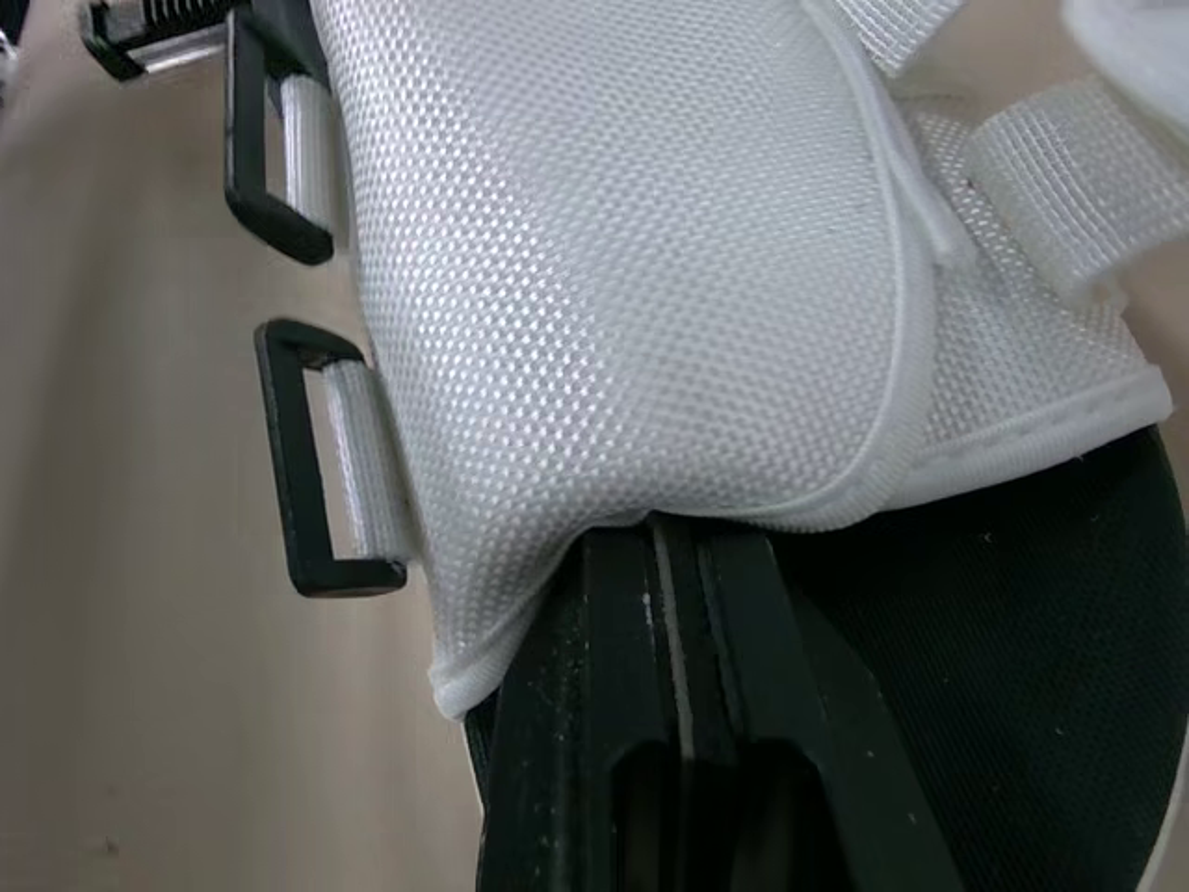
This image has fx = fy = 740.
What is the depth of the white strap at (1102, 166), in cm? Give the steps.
True size ≈ 2.2 cm
Opposite edges: (1012, 229), (1155, 130)
Size in pixels = √((1155 − 1012)² + (229 − 130)²) = 174 px
Distance from the camera = focal length × true size ÷ size in pixels = 740 × 2.2 ÷ 174 = 9.4 cm
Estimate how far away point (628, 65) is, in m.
0.091
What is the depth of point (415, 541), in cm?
8.6
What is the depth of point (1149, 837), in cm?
8.3
